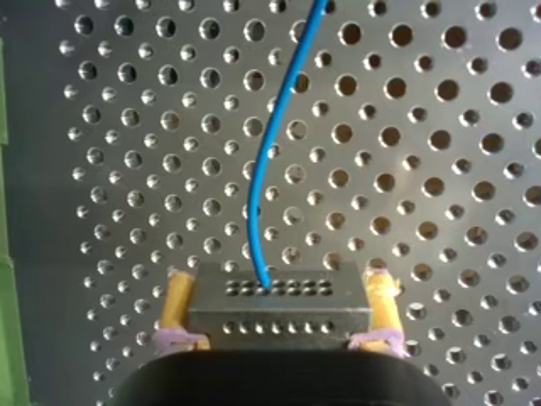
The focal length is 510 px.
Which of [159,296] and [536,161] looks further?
[159,296]

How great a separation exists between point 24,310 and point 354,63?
223 millimetres

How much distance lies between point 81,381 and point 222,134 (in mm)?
172

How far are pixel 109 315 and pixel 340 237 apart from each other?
0.134 metres

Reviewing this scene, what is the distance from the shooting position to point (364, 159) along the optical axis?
22.0cm

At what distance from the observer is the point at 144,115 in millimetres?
235

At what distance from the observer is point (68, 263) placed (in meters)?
0.271

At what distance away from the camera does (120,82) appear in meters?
0.233

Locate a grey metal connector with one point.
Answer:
(278,307)

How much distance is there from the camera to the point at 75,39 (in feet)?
0.761

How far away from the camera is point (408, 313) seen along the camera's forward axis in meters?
0.235

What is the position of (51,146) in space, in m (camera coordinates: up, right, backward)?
(0.028, -0.107, -0.252)

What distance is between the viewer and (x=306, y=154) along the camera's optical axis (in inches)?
8.77

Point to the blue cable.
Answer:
(256, 181)

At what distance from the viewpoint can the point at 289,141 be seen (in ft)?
0.729

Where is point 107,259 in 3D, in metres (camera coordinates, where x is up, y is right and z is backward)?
(-0.029, -0.084, -0.264)

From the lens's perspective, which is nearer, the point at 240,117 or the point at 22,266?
the point at 240,117

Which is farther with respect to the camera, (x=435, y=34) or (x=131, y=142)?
(x=131, y=142)

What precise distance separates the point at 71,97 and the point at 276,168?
0.339 ft
